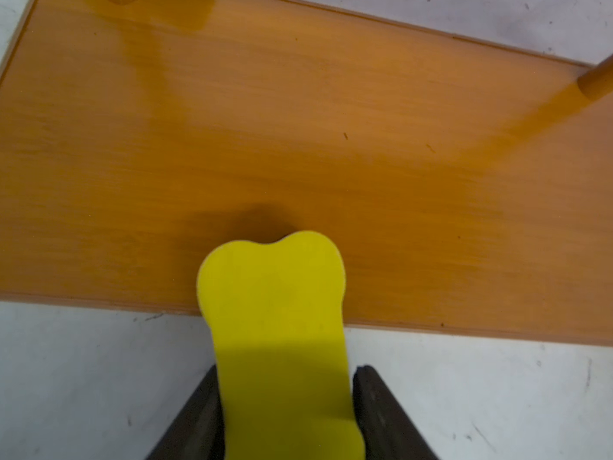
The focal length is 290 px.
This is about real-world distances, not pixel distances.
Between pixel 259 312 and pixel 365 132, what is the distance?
8.5 cm

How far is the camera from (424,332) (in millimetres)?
114

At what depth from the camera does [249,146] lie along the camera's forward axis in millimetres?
114

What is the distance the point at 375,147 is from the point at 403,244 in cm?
4.0

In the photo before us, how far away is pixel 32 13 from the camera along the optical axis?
4.27 inches

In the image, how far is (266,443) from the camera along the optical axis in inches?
2.95

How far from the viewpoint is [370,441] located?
0.08 metres

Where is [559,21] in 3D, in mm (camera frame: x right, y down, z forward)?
(160, -124, 185)

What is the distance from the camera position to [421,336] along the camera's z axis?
4.63 inches

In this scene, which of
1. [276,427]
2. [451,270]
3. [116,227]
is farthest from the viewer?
[451,270]

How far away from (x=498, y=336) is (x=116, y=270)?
0.14 meters

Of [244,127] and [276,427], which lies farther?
[244,127]

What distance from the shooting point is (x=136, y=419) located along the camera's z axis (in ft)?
0.30

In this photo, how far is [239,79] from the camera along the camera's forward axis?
0.12 m

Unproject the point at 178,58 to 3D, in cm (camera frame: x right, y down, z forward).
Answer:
(-5.4, -6.7, 11.7)

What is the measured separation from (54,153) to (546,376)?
0.20 meters

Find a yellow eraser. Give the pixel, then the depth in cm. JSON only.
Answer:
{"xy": [275, 316], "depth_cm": 7.8}

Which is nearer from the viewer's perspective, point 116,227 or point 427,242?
point 116,227
